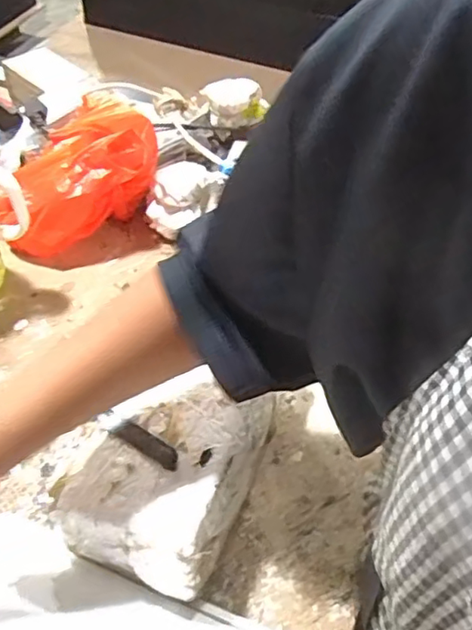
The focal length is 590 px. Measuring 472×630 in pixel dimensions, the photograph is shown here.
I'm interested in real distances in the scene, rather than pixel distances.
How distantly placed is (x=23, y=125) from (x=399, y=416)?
26.45 inches

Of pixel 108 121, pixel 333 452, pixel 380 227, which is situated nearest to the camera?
pixel 380 227

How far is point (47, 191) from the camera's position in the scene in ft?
2.238

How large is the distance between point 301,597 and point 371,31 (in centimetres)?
41.3

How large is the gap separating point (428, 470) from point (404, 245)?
10.0 centimetres

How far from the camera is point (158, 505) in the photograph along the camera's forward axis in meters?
0.433

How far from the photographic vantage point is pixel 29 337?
66.2cm

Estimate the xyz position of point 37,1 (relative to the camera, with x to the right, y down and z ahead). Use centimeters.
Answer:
(-74.8, -117.9, 219.2)

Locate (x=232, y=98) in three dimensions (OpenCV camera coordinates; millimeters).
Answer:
(-5, -311, 840)

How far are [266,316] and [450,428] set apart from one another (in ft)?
0.492

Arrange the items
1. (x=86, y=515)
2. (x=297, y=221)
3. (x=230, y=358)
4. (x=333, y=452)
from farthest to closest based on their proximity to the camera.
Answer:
(x=333, y=452)
(x=86, y=515)
(x=230, y=358)
(x=297, y=221)

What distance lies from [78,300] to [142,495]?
312 millimetres

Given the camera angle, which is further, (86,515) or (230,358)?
(86,515)

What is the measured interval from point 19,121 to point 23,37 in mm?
1689

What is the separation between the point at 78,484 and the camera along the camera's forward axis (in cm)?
44.8

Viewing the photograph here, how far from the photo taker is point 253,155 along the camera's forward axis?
1.097 feet

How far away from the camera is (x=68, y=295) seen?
69.7cm

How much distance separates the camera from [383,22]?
233 millimetres

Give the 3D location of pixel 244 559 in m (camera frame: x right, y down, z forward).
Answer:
(0.007, 0.201, 0.499)

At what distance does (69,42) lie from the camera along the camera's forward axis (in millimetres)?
1974

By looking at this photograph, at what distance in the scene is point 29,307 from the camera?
2.272ft

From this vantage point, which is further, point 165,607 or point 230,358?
point 165,607
